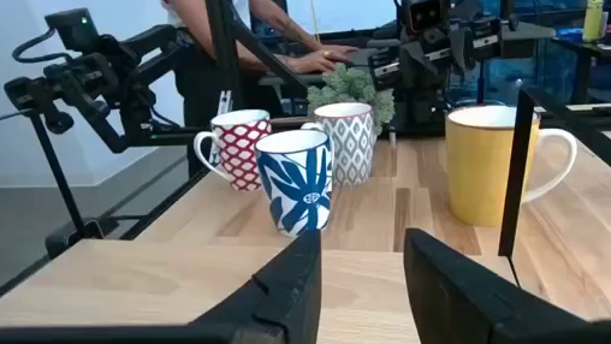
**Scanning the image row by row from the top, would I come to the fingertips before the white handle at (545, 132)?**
No

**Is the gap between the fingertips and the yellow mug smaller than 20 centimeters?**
No

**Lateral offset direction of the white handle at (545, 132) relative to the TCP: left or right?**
Right

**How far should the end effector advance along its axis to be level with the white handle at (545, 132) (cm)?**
Roughly 29.2 centimeters

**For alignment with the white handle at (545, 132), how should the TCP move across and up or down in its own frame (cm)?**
Right by 20.9 centimeters / down by 4.1 centimeters

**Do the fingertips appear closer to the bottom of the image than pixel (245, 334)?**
No

